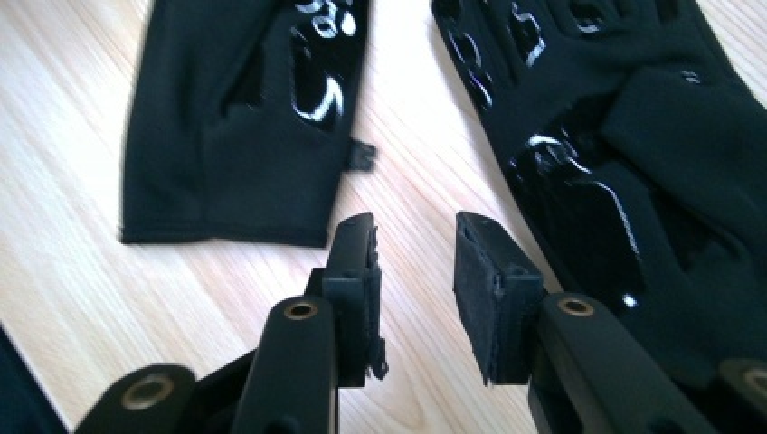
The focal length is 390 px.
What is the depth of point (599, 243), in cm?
13.9
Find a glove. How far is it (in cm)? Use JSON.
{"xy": [241, 149], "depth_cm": 15.6}
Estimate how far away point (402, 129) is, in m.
0.164
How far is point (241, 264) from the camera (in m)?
0.164
